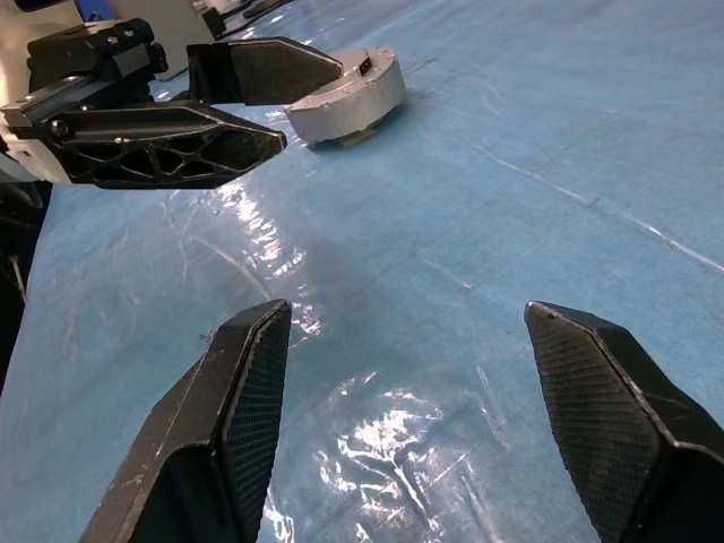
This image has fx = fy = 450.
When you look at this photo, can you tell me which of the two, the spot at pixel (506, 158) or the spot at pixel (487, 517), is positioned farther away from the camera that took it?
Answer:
The spot at pixel (506, 158)
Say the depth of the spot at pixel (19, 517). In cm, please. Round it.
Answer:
19 cm
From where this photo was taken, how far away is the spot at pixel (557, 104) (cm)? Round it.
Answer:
26 cm
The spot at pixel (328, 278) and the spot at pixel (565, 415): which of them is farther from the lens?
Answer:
The spot at pixel (328, 278)
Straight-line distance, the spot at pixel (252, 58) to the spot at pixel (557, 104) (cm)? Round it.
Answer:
18 cm
